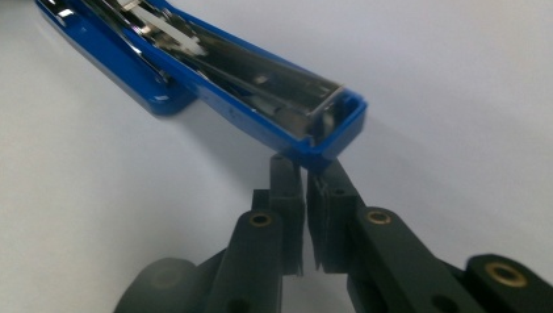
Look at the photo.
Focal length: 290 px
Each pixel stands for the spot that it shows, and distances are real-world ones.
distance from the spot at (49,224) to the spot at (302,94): 120 mm
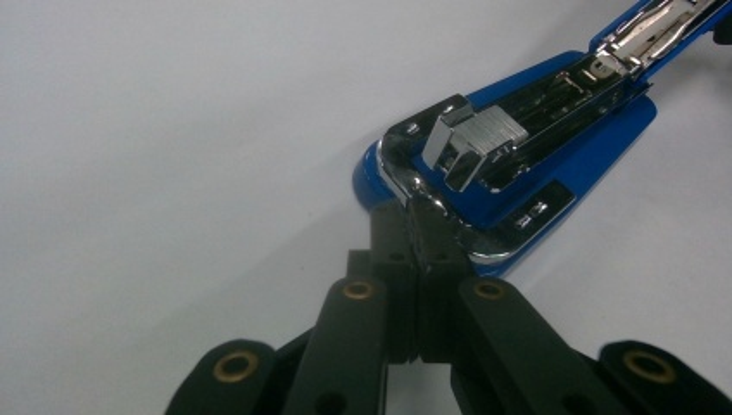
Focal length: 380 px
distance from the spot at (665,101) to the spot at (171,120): 220 mm
